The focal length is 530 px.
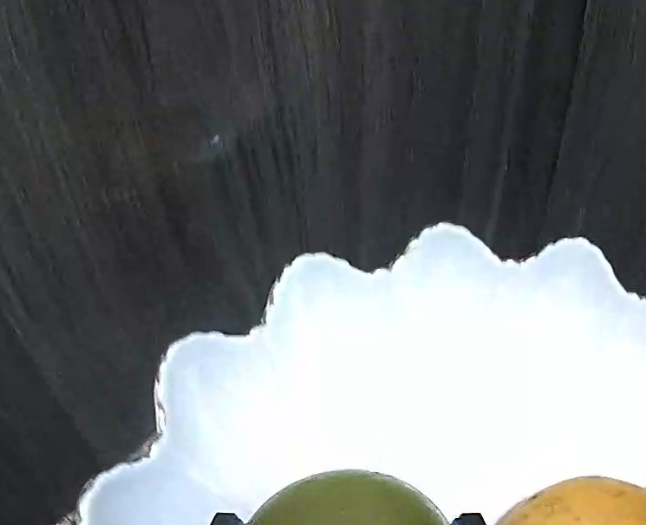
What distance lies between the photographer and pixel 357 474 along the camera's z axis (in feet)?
0.306

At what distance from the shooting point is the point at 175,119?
21.5 cm

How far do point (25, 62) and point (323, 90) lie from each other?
0.140m

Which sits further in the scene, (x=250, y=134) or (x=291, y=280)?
(x=250, y=134)

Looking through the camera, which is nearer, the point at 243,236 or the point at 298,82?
the point at 298,82

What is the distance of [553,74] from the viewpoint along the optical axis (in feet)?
1.033

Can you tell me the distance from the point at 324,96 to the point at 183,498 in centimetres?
19.2

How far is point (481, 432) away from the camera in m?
0.205

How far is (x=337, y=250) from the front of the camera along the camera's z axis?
12.55 inches

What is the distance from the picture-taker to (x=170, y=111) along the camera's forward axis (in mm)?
211

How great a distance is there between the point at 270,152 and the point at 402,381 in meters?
0.124

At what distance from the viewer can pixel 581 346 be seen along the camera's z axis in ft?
0.698

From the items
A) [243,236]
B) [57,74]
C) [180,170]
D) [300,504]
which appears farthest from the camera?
[243,236]

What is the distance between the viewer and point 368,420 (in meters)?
0.201

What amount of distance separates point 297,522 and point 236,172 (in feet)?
0.623

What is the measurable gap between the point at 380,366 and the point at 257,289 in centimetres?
10.5

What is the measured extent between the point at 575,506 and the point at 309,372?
0.365 ft

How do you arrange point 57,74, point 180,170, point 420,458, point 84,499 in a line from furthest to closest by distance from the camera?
1. point 180,170
2. point 420,458
3. point 57,74
4. point 84,499

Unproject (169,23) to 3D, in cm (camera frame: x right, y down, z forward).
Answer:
(-5.9, -9.7, 19.1)

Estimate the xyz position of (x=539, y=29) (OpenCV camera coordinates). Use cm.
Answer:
(13.6, -16.1, 30.9)

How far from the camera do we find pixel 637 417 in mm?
197

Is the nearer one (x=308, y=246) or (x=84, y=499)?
(x=84, y=499)

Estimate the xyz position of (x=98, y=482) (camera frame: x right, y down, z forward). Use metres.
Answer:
(-0.069, 0.063, 0.141)
